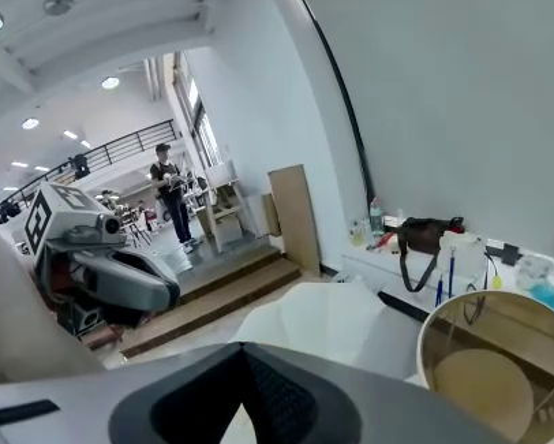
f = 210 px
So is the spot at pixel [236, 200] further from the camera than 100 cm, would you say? Yes
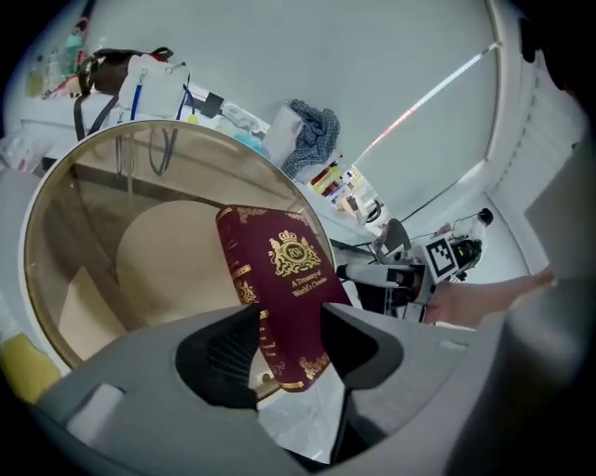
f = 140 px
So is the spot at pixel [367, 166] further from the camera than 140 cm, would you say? No
